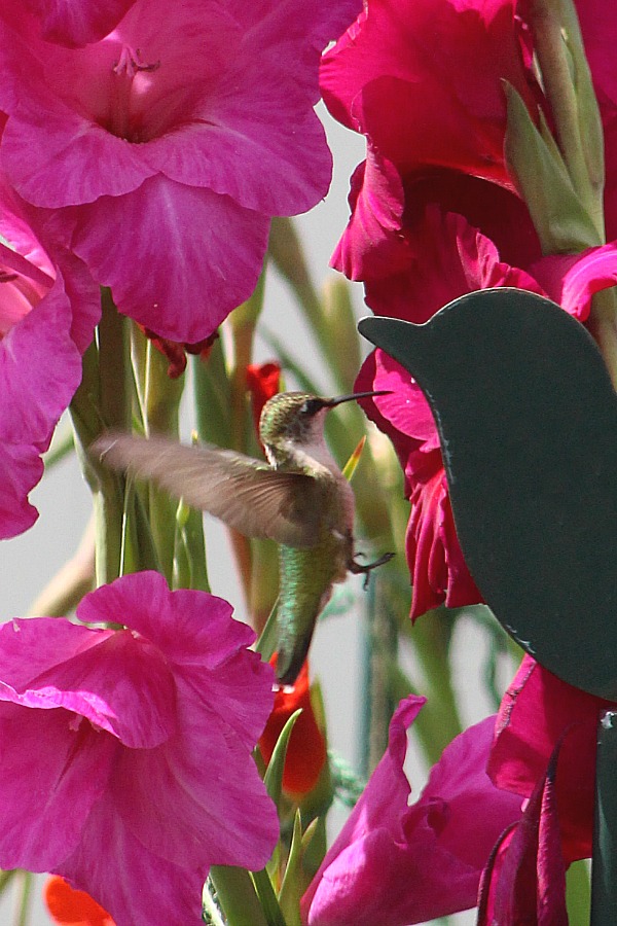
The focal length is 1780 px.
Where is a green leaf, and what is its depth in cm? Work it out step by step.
Pixel: (545, 183)
Edges: (504, 84), (576, 251)
Apparent size = sqrt((576 - 504)**2 + (251 - 84)**2) = 182 px
Actual size ~ 4.0 cm
Distance = focal length * actual size / apparent size = 1780 * 4.0 / 182 = 39.1 cm
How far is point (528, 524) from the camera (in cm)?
37.4
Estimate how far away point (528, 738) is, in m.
0.40
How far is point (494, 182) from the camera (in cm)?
43.2
